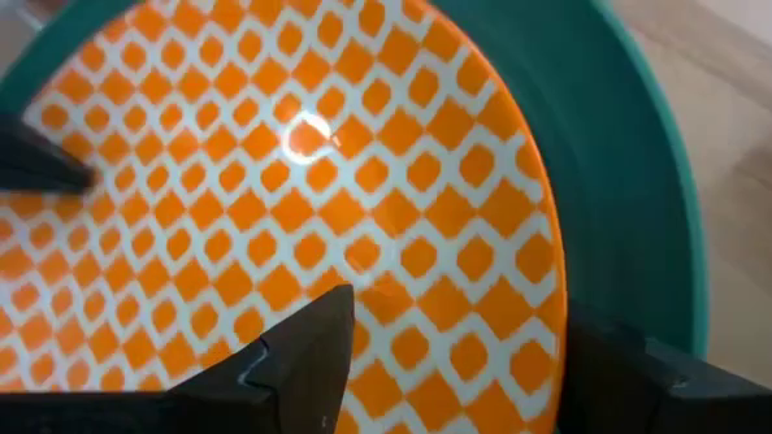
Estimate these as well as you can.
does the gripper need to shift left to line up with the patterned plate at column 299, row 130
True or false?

True.

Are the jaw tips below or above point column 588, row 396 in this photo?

The jaw tips appear above point column 588, row 396 in the photo.

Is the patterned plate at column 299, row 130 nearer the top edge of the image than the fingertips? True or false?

True.

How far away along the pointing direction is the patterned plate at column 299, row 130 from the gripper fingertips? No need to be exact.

4cm ahead.

